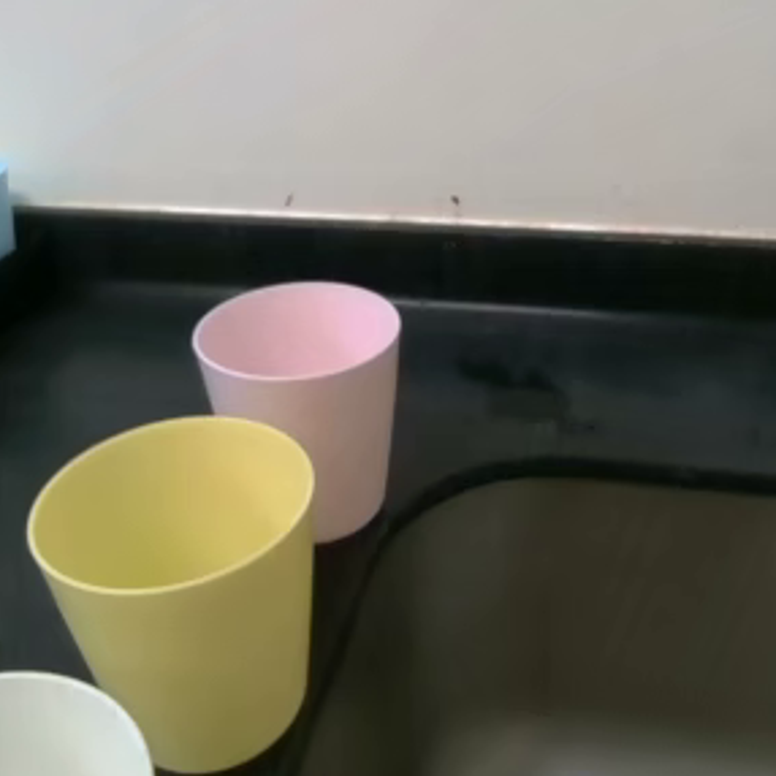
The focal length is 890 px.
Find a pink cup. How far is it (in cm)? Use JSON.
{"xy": [297, 343], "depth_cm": 36.9}
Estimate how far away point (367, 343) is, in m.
0.361
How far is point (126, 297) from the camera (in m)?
0.554
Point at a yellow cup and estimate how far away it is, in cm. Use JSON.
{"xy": [169, 519], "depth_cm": 28.1}
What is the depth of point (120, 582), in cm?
27.2
